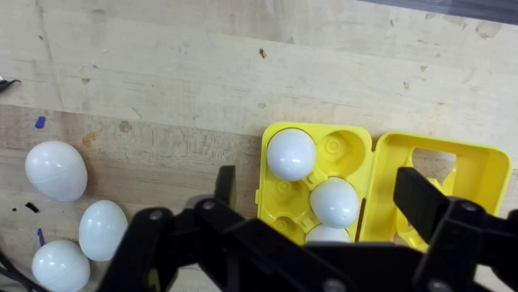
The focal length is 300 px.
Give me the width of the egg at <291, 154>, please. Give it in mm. Best guess: 44 mm.
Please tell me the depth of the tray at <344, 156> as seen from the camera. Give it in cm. The tray at <344, 156> sits about 30.3 cm away.
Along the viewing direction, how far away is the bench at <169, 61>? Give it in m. The bench at <169, 61> sits about 0.279 m away.
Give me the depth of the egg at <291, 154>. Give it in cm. Its depth is about 25.2 cm.
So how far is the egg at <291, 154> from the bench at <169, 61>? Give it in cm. The distance is about 14.4 cm.
